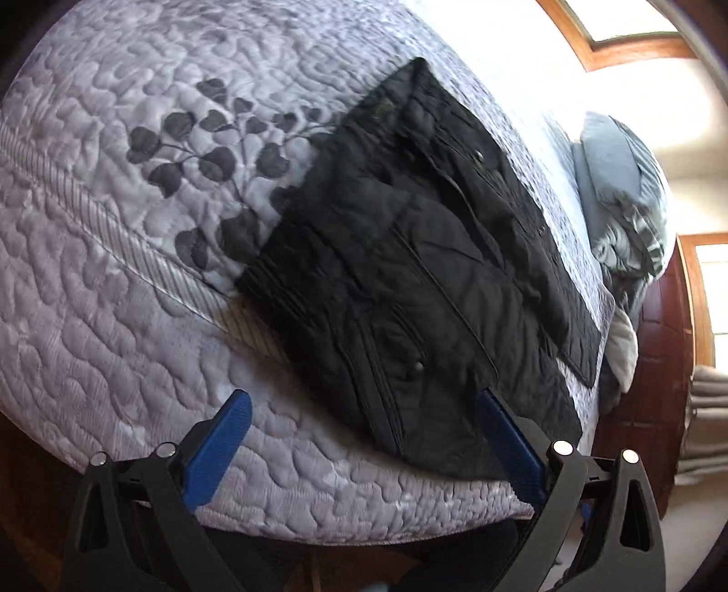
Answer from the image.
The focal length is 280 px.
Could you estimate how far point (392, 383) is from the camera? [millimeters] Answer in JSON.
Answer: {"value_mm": 179}
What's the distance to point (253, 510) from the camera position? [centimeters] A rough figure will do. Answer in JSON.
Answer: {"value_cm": 13}
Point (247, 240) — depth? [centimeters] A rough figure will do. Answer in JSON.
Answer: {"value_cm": 14}
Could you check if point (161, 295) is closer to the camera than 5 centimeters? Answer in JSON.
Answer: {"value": false}
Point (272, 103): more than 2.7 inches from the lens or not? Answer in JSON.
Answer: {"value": true}
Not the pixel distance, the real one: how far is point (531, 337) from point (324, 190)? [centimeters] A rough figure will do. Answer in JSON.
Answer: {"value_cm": 32}
